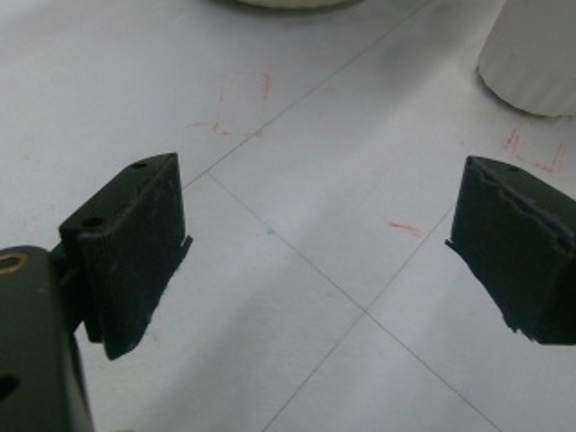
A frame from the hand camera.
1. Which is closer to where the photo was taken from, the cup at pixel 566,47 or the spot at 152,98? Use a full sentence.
Of the two, the cup at pixel 566,47 and the spot at 152,98, the one nearest the camera is the cup at pixel 566,47.
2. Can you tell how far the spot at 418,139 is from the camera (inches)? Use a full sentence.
The spot at 418,139 has a depth from the camera of 7.6 in.
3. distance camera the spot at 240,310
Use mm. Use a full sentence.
The estimated depth of the spot at 240,310 from the camera is 149 mm.
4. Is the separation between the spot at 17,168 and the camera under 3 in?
Nope.
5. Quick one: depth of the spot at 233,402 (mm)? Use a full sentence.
The z-distance from the camera to the spot at 233,402 is 133 mm.
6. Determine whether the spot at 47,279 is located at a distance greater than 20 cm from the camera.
Nope.
